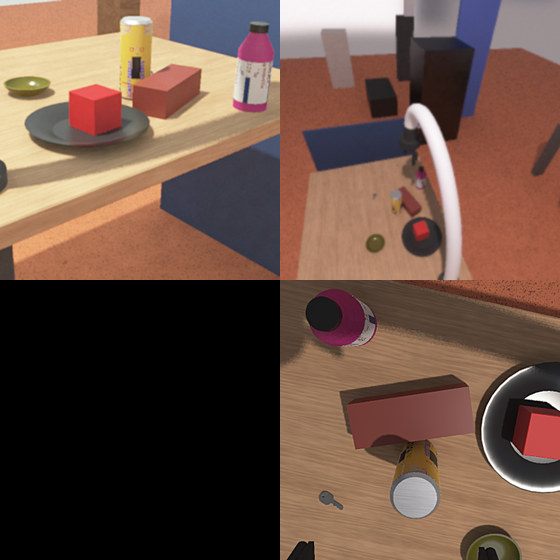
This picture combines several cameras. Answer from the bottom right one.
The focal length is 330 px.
Operator: How far ahead of your fingertips is the cube near [543, 432], counting only the way the gripper faces?
Options: 10 in | 21 in | 5 in | 44 in
Robot: 10 in
Operator: Of the block near [411, 416] and the can, which do my fingertips lie closer to?
Options: the block | the can
Robot: the can
Operator: What's the fingertip-to-target distance if the target is the bottle?
Options: 4 in | 20 in | 9 in
Robot: 9 in
Operator: Test item: indicate whether the cube near [543, 432] is located left or right of the gripper.
Options: left | right
Robot: right
Operator: What distance is the bowl near [504, 551] from the robot's fingertips?
Options: 31 in | 4 in | 16 in | 8 in
Robot: 16 in
Operator: How far ahead of the fingertips, in the direction they point, is the key?
Options: 28 in | 13 in
Robot: 13 in
